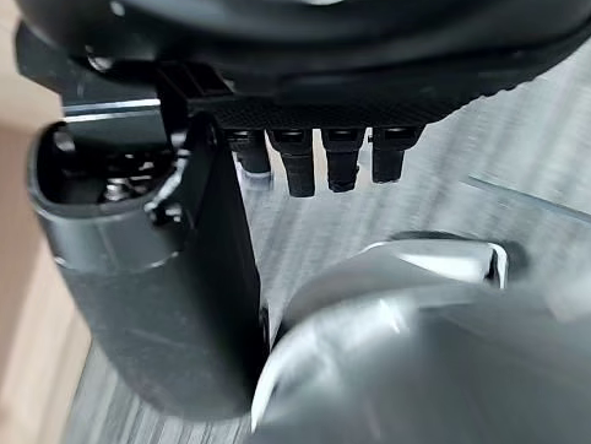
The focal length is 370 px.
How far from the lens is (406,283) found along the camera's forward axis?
118mm

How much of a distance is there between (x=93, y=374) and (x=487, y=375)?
32.66 inches

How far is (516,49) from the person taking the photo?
0.177ft

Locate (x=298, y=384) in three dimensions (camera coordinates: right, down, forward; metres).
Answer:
(0.001, 0.040, 0.093)

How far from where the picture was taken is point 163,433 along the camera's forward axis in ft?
2.240

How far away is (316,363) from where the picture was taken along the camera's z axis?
3.79 inches

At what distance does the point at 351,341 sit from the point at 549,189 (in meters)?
0.495

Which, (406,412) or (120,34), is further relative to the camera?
(406,412)

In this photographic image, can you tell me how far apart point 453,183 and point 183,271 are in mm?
518

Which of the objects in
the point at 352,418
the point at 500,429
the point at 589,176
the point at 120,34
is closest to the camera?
the point at 120,34

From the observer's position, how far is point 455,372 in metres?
0.080

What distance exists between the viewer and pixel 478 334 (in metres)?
0.092

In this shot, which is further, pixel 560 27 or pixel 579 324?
pixel 579 324

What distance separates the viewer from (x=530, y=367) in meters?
0.086

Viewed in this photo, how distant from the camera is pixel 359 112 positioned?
0.231 feet

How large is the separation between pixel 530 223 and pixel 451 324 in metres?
0.478

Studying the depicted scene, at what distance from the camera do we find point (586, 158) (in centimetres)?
46.5

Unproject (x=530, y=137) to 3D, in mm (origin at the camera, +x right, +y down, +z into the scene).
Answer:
(306, -110, 484)

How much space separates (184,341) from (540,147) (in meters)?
0.544

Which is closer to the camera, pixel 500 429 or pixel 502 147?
pixel 500 429

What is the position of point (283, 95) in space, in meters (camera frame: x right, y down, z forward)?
(-0.002, -0.021, 0.060)

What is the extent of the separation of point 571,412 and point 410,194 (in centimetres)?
48.1

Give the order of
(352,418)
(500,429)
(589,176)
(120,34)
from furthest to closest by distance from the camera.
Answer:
(589,176) > (352,418) > (500,429) > (120,34)
